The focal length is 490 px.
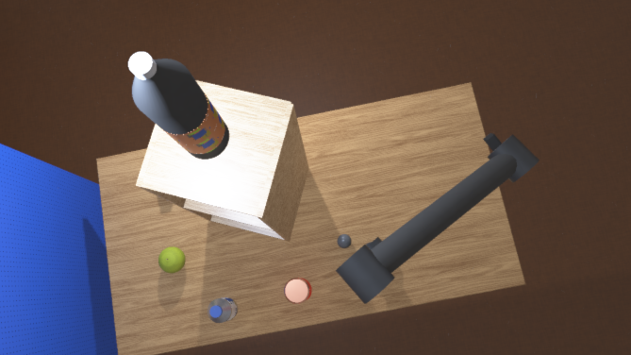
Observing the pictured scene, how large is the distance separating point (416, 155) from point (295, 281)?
0.507 meters

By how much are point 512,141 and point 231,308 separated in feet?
2.601

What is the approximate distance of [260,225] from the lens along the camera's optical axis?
112.1cm

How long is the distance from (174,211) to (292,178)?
45.7 centimetres

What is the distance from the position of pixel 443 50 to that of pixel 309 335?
1487 mm

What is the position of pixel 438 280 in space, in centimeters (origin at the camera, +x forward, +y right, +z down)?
(133.3, 33.5, 28.3)

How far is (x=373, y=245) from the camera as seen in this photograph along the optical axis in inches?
48.05

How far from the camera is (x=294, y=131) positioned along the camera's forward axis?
39.50 inches

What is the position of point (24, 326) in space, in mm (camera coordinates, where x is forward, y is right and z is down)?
(1174, -720, 368)

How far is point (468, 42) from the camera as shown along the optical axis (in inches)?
94.30

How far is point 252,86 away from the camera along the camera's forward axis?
2398 mm

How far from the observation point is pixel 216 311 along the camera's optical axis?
1.215 meters

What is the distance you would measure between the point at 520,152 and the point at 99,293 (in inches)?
52.83

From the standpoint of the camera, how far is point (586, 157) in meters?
2.252

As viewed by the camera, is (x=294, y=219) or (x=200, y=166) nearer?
(x=200, y=166)

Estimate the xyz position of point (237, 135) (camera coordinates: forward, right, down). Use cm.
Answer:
(90.5, -14.6, -7.8)

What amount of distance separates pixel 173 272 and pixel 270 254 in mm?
272

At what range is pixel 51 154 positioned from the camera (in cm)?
236.9

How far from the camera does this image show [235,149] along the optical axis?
2.952 feet
